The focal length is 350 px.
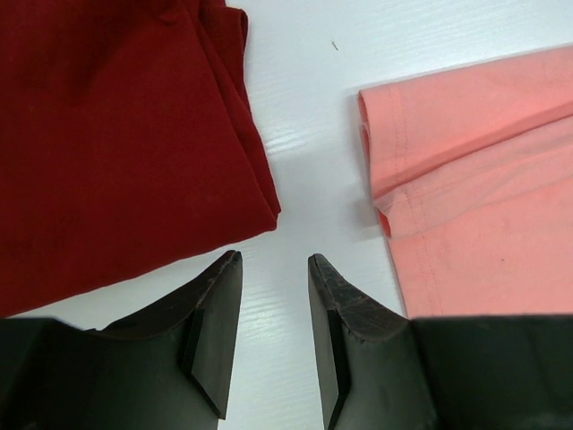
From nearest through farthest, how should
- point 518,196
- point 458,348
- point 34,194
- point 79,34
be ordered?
point 458,348 < point 79,34 < point 34,194 < point 518,196

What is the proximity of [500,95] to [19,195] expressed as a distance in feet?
0.993

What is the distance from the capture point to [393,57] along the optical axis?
0.224 meters

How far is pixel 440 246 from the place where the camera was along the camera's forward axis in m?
0.238

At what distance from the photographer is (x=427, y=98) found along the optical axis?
21.6 cm

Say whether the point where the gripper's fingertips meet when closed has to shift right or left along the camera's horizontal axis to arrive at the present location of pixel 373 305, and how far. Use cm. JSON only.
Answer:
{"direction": "right", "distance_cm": 2.7}

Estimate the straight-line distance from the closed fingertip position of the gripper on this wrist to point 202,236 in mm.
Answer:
69

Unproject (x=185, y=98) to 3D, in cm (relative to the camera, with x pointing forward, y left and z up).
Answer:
(19.8, 5.9, 6.9)

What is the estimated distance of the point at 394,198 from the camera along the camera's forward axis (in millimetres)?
211

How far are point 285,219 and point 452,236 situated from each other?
115 mm

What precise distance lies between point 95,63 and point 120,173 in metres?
0.065

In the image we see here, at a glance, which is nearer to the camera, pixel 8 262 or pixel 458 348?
pixel 458 348

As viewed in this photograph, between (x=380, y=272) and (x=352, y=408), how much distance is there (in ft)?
0.608

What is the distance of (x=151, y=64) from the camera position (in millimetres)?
198

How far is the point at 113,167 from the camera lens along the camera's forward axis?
0.660 ft

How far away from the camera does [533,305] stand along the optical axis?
0.245 m

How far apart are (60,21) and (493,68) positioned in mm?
251

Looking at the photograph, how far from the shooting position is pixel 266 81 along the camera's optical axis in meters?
0.226

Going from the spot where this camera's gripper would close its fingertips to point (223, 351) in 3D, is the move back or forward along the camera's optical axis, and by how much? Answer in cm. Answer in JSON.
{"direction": "back", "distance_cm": 4.1}

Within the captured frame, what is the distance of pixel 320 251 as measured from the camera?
0.240m

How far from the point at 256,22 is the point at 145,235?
0.149 meters

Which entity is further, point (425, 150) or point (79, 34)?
point (425, 150)

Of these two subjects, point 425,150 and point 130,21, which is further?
point 425,150

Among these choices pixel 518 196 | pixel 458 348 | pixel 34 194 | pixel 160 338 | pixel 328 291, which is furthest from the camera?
pixel 518 196

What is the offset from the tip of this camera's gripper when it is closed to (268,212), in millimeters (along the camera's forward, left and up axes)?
(53, 6, 20)

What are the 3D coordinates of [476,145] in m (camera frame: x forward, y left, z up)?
(0.224, -0.121, 0.048)

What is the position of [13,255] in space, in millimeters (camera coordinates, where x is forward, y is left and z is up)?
(206, 164, -21)
